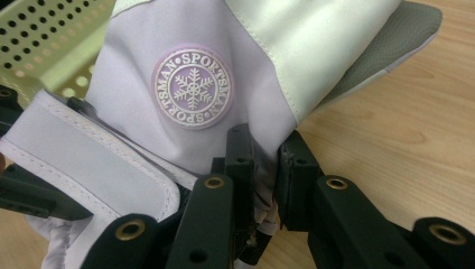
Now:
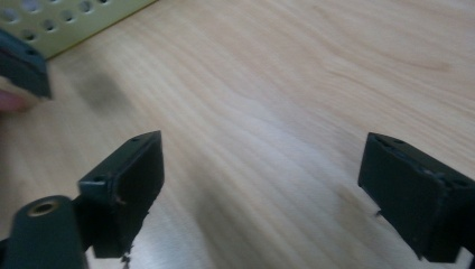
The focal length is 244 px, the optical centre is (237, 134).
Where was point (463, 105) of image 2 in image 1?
[382, 143]
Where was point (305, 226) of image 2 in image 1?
[296, 244]
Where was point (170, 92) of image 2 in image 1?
hidden
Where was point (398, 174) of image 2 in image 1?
on the gripper
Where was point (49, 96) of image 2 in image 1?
moved
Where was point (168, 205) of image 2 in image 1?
hidden
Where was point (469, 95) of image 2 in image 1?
[385, 135]
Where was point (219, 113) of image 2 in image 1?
hidden
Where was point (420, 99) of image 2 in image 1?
[356, 142]
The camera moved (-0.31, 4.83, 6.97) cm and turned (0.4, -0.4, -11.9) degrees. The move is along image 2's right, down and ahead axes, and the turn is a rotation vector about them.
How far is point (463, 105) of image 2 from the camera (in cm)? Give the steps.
Match in image 1: (382, 143)
Lens distortion: small
Corrected for the turn = (382, 143) rotated by (-0.4, 0.4, 11.9) degrees = (379, 175)
Parallax in x = 379 - 463 = -84 px
Pixels from centre = 379 - 237 = 142 px
Depth = (focal length * move right - pixels from centre * move ahead) / parallax = (244 * (-0.31) - 142 * 6.97) / (-84) = (-75.64 - 989.74) / (-84) = -1065.38 / (-84) = 12.7 cm
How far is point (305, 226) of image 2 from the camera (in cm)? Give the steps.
Match in image 1: (296, 244)
Lens distortion: small
Corrected for the turn = (296, 244) rotated by (-0.4, 0.4, 11.9) degrees = (274, 256)
Parallax in x = 274 - 305 = -31 px
Pixels from centre = 274 - 237 = 37 px
Depth = (focal length * move right - pixels from centre * move ahead) / parallax = (244 * (-0.31) - 37 * 6.97) / (-31) = (-75.64 - 257.89) / (-31) = -333.53 / (-31) = 10.8 cm
